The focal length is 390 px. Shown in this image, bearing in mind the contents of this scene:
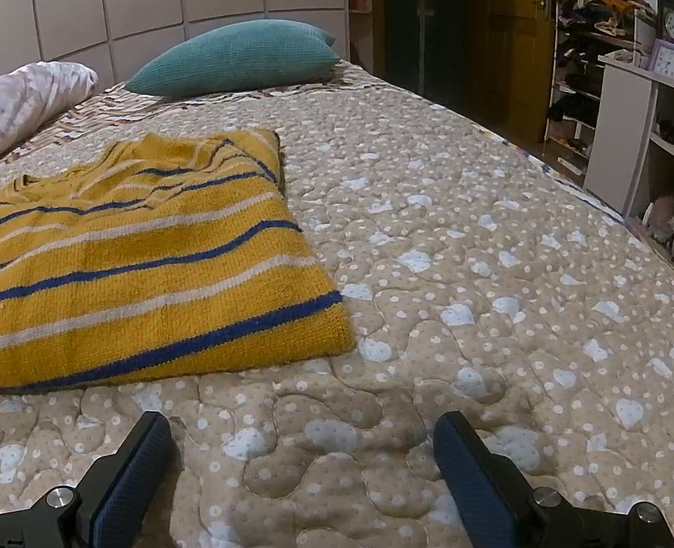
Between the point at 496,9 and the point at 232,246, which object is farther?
the point at 496,9

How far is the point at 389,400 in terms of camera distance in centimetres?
11.8

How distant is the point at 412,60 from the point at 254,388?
3262 millimetres

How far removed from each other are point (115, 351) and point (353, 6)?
9.017 ft

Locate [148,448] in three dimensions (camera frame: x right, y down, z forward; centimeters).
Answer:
(-4.9, 4.5, 8.6)

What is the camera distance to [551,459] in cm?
9.6

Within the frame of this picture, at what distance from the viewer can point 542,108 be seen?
2077 millimetres

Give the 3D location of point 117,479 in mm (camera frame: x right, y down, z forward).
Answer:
(-49, 46, 69)

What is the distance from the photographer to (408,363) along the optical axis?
0.129 metres

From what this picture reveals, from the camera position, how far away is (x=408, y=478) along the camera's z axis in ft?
0.314

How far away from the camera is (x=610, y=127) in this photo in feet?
4.032

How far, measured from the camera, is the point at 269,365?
0.425ft

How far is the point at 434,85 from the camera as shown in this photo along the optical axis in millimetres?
2936

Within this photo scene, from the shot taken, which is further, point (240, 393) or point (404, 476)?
point (240, 393)

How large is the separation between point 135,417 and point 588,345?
0.173 metres

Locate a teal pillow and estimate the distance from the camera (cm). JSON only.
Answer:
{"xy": [239, 55], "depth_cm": 64.9}

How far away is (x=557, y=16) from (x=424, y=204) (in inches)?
86.01

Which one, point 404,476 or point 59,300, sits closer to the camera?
point 404,476

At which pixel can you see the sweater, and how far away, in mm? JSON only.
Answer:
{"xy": [85, 285], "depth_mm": 124}
